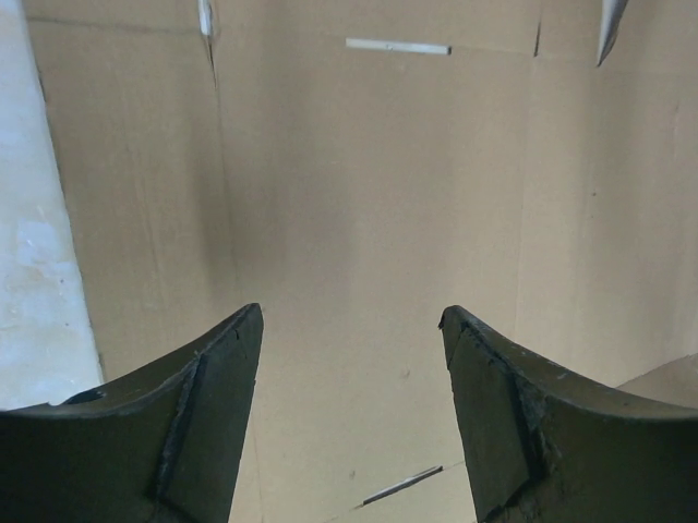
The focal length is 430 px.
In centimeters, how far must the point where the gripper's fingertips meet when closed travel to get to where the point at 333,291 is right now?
7.1

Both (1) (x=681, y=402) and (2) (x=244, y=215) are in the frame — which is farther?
(1) (x=681, y=402)

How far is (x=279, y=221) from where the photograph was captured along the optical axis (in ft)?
0.652

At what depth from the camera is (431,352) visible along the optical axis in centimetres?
25.8

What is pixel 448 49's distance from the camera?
220 mm

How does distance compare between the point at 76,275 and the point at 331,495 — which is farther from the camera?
the point at 331,495

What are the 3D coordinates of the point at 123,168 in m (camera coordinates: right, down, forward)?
(-0.091, -0.037, 0.166)

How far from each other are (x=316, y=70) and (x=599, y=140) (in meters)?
0.207

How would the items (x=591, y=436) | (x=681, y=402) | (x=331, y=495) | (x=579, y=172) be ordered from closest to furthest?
1. (x=591, y=436)
2. (x=331, y=495)
3. (x=579, y=172)
4. (x=681, y=402)

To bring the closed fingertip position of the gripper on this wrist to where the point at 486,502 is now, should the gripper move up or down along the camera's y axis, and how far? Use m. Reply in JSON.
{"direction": "down", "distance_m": 0.040}

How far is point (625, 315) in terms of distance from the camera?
0.346m

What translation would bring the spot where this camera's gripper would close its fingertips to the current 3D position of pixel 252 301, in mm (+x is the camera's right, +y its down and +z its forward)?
(-49, -1, 52)

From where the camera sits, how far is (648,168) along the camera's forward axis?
31.9 cm

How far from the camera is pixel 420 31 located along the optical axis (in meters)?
0.210

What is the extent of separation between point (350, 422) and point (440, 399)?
0.063 meters

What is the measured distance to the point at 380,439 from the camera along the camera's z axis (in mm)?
255

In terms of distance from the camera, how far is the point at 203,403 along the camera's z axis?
0.307 ft

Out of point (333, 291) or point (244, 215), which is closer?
point (244, 215)

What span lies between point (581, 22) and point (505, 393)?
0.264 metres

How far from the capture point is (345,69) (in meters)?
0.197

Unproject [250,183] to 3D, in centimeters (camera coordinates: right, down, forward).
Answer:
(-4.6, -3.5, 18.9)

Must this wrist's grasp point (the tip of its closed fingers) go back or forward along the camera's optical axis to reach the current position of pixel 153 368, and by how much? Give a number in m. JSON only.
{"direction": "back", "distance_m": 0.057}

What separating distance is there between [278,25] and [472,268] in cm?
16.8

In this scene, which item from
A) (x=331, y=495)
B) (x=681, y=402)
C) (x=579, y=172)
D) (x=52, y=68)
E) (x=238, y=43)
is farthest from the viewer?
(x=681, y=402)

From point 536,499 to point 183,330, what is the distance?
0.518 feet

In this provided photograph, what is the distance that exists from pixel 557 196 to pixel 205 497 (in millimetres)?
268

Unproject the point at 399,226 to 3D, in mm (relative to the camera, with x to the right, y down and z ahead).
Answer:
(24, -19, 229)
